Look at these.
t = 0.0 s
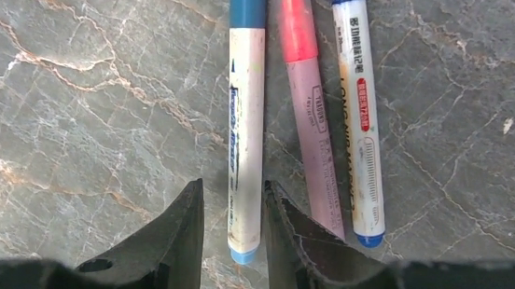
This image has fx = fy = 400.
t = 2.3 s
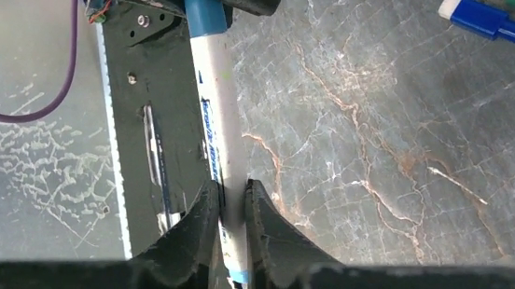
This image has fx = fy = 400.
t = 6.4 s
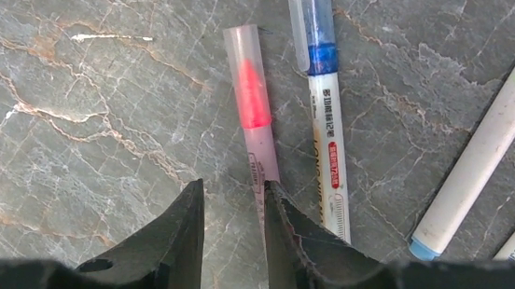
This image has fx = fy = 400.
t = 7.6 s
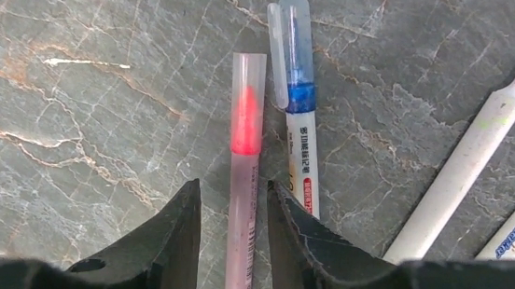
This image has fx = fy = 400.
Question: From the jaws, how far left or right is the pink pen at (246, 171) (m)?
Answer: 0.005 m to the right

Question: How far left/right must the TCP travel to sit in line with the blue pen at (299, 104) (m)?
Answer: 0.024 m to the right

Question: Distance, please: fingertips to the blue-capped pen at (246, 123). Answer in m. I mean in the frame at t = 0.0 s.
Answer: 0.024 m

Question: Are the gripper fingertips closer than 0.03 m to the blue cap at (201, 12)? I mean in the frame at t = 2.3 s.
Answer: no

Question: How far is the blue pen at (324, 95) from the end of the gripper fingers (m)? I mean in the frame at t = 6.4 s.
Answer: 0.048 m

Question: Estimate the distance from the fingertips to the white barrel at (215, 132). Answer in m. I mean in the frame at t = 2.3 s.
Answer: 0.024 m

